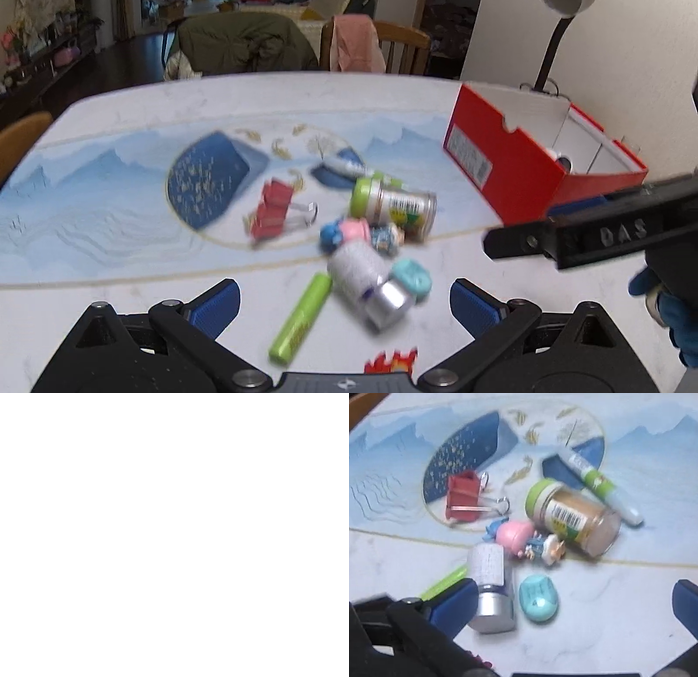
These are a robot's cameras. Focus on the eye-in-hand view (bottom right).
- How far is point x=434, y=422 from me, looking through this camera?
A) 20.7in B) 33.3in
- A)
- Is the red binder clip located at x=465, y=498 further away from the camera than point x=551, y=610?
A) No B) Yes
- B)
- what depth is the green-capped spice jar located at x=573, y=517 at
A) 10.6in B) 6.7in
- A)
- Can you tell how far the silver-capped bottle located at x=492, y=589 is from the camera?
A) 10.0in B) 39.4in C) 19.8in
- A)
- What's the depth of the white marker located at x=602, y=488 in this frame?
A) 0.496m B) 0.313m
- B)
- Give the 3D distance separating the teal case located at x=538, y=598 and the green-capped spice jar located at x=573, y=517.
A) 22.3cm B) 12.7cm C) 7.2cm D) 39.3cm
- C)
